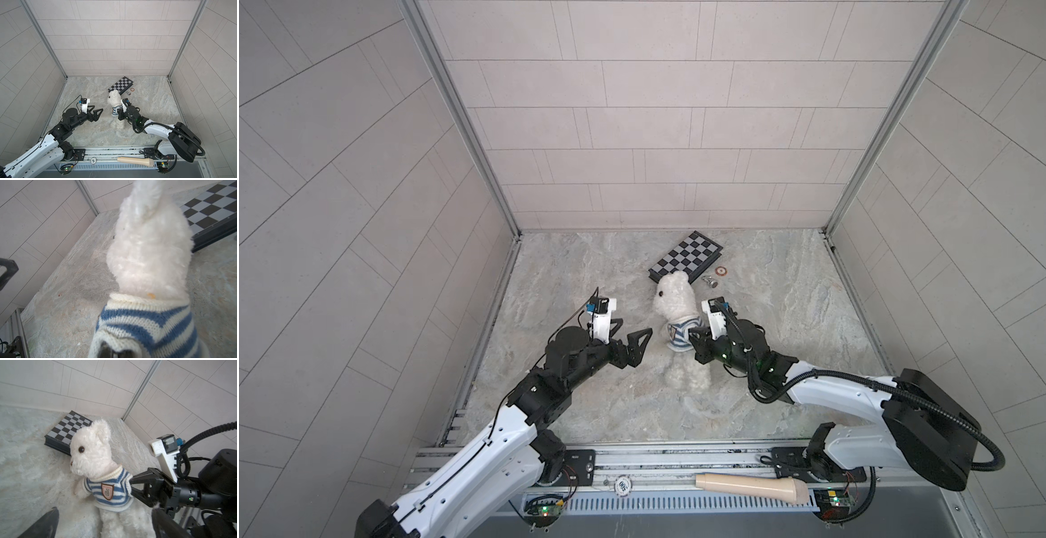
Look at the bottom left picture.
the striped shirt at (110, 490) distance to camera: 22.4 cm
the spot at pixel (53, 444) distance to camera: 34.0 cm
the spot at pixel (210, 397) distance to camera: 60.6 cm
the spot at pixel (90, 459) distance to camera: 22.7 cm
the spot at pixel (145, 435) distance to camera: 85.0 cm
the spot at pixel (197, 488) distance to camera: 22.8 cm
